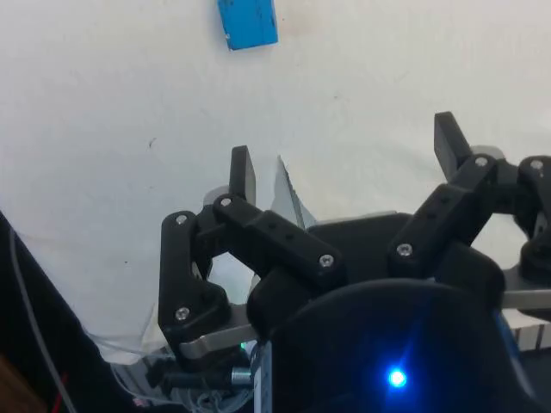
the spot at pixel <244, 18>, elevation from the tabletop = 5.1 cm.
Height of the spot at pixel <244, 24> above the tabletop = 5.2 cm.
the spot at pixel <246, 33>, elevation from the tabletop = 5.1 cm.
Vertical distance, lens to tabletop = 54.8 cm.
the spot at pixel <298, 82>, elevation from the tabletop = 0.0 cm.
